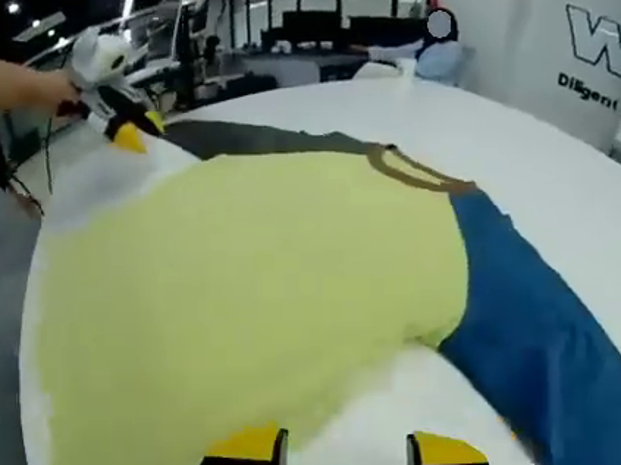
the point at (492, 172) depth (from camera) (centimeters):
35.6
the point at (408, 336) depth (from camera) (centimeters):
16.2
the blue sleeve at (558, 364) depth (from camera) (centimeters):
13.2
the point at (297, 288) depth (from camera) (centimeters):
20.3
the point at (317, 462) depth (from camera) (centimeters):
11.3
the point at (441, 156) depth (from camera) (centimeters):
38.5
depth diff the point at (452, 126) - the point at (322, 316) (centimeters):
32.4
